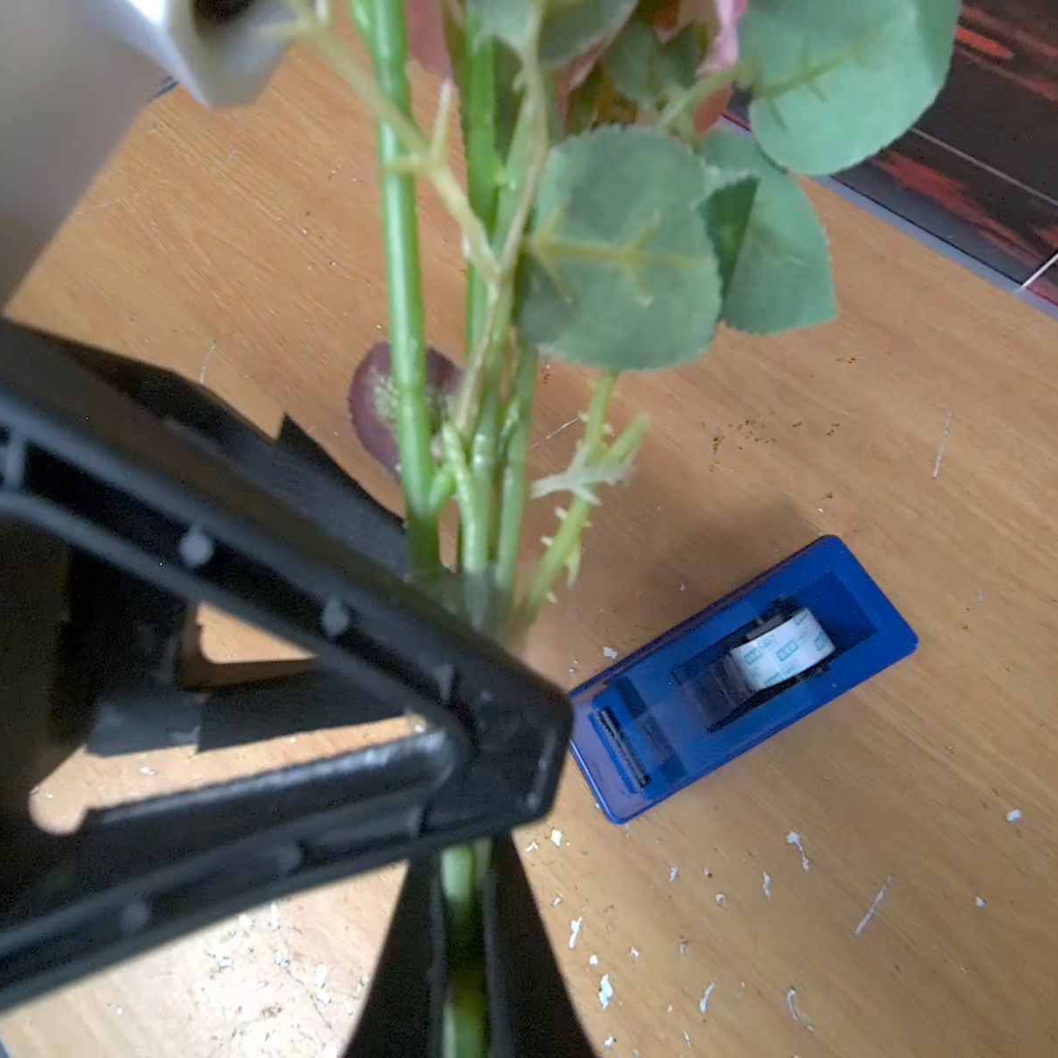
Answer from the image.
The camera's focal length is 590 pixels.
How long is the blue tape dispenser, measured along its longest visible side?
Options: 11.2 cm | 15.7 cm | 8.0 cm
15.7 cm
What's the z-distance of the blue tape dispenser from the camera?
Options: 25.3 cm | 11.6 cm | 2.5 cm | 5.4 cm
25.3 cm
